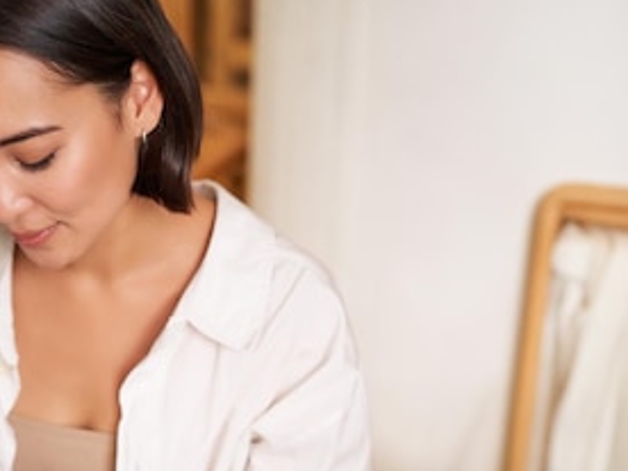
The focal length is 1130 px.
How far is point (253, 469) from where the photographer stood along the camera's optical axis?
1079 mm

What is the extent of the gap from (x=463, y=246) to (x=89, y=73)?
0.61 meters

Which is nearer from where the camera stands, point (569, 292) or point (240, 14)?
point (569, 292)

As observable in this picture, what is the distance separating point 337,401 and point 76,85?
1.29ft

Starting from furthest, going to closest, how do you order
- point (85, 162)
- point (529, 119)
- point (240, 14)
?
1. point (240, 14)
2. point (529, 119)
3. point (85, 162)

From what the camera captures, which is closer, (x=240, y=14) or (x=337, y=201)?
(x=337, y=201)

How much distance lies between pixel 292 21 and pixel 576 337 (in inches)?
19.5

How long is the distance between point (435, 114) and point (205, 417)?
0.46m

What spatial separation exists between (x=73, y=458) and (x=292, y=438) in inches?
8.4

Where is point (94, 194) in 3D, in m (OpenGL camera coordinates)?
(-0.19, 0.03, -0.94)

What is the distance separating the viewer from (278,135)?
1.43 m

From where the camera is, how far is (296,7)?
1.34 m

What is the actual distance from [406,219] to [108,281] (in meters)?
0.41

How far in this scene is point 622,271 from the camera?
1.28m

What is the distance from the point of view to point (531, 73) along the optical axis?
1.27 m

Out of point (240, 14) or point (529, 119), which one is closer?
point (529, 119)

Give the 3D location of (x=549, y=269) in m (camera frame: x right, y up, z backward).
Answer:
(0.26, -0.04, -1.30)

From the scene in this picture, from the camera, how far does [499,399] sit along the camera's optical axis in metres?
1.41

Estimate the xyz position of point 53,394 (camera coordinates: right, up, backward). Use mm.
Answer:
(-257, -158, -1104)

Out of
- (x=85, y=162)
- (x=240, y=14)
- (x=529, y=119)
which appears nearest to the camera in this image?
(x=85, y=162)

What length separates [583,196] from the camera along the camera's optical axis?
126 centimetres

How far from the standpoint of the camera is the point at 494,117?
1297 millimetres

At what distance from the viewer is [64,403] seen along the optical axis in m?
1.10
